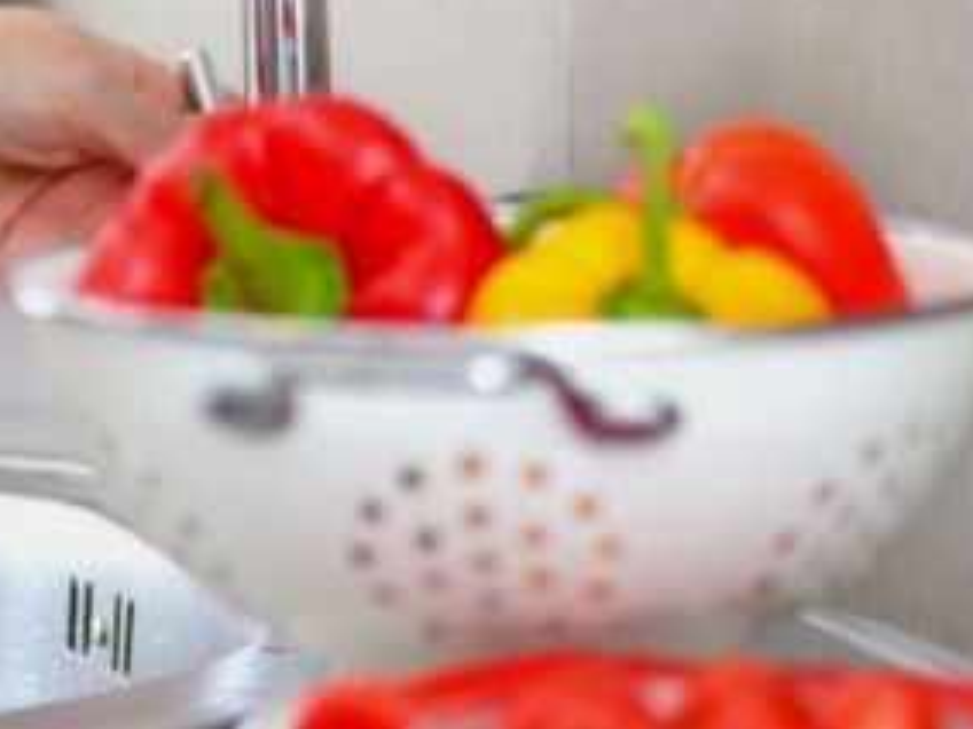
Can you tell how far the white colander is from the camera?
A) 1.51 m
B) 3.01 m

A)

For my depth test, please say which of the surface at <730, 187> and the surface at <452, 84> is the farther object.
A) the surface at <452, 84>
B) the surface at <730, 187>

A)

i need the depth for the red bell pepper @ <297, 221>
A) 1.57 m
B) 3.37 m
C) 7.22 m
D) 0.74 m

A)

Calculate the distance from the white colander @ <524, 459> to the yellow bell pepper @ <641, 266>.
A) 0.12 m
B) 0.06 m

B)

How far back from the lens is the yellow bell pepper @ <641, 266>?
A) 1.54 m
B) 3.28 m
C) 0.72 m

A)

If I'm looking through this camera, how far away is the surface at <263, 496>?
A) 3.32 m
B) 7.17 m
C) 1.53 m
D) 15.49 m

C)

